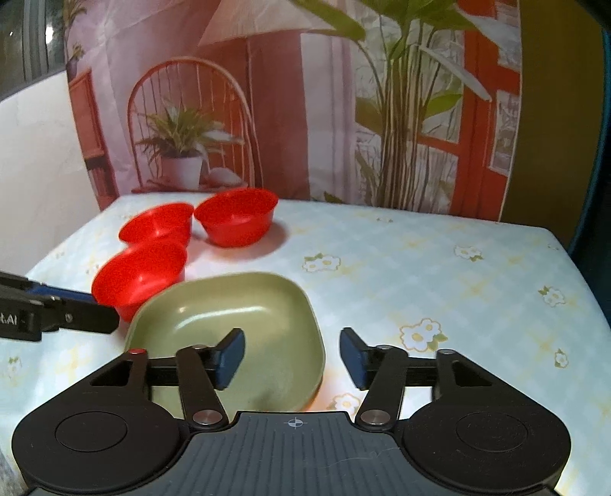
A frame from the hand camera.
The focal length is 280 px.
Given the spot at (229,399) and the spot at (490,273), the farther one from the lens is the spot at (490,273).
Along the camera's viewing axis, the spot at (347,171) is 0.523 m out.
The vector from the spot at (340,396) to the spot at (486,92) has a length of 0.497 m.
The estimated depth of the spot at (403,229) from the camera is 0.399 m.
